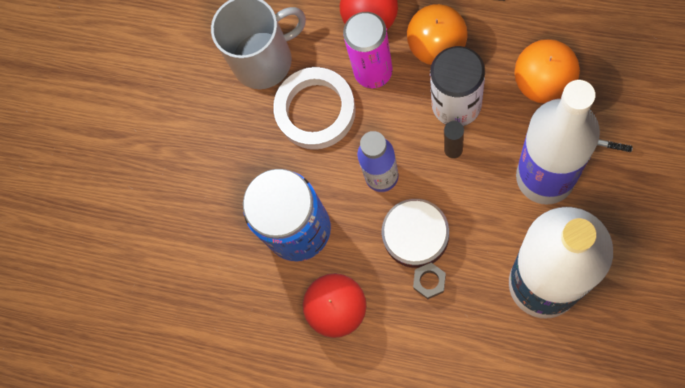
Camera-wise, the bottle at column 378, row 162 or the mug at column 250, row 35, which is closer? Answer: the bottle
Find the depth of the can at column 457, row 85. Give it in cm. Roughly is fine. Answer: 107 centimeters
Looking at this photo, what's the depth of point column 674, row 265, in cm? Roughly is fine. Answer: 111 centimeters
I need to know: is point column 158, row 134 over 87 centimeters from the camera? True or false? Answer: true
Estimate the camera's range to point column 219, row 60. Give it in cm. Roughly is fine. Answer: 125 centimeters
